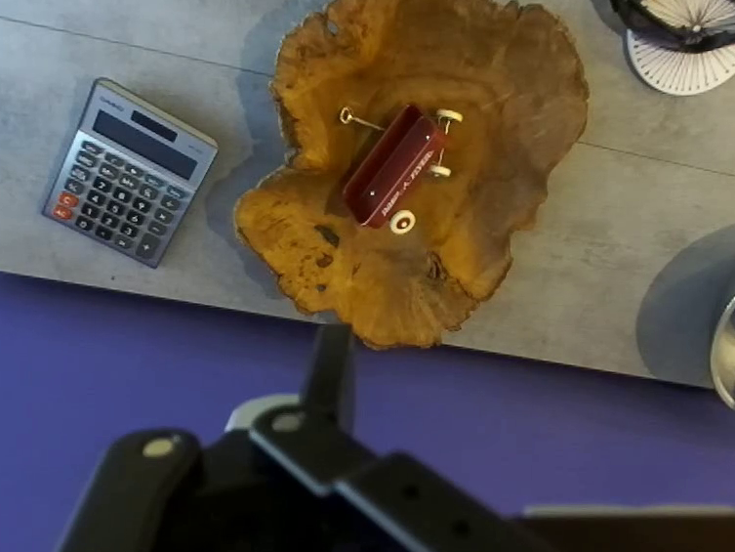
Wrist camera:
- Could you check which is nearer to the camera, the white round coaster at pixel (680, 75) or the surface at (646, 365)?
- The white round coaster at pixel (680, 75)
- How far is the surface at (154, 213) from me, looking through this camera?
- 0.614 m
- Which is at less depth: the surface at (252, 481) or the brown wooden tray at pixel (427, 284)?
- The surface at (252, 481)
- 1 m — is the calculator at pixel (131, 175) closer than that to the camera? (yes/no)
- Yes
